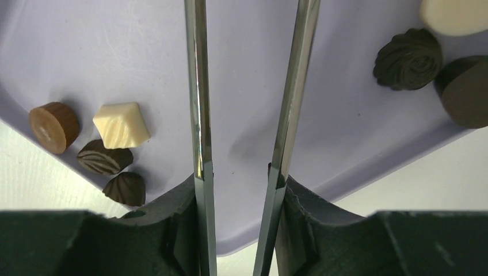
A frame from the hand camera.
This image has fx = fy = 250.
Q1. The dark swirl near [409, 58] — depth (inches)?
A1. 4.4 inches

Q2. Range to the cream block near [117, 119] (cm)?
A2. 15.0 centimeters

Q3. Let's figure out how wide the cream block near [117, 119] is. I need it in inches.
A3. 1.1 inches

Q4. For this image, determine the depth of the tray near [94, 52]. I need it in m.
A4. 0.146 meters

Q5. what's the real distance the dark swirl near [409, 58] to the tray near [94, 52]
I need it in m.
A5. 0.168 meters

